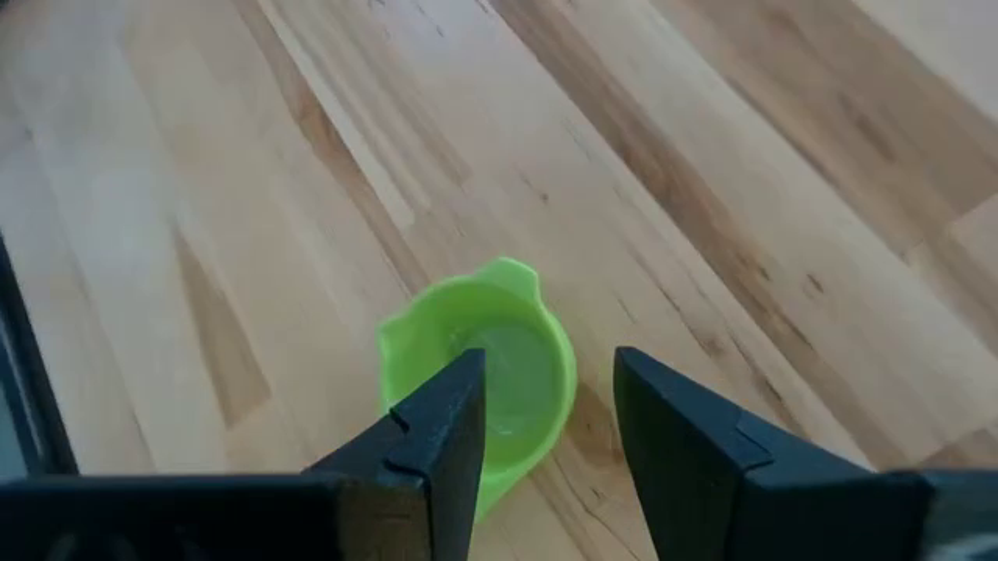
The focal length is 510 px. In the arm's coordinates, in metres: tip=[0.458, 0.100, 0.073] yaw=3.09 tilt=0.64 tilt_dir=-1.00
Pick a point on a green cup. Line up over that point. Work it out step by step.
Green cup: pixel (479, 310)
Going straight down, the gripper lands at: (625, 363)
Offset right in the image ≈ -0.047 m
Offset up in the image ≈ 0.019 m
Image right, in the arm's axes = (cos(yaw), sin(yaw)) = (cos(3.09), sin(3.09)) = (-0.999, 0.052)
Image up, in the arm's axes = (-sin(yaw), cos(yaw)) = (-0.052, -0.999)
Move = offset right · image right + offset up · image up = -0.047 · (-0.999, 0.052) + 0.019 · (-0.052, -0.999) = (0.046, -0.021) m
New position = tip + move = (0.458, 0.100) + (0.046, -0.021) = (0.504, 0.079) m
Distance to move = √(0.046² + (-0.021)²) = 0.051 m
Lined up already (within 0.02 m)? 0.051 ≥ 0.02, so no
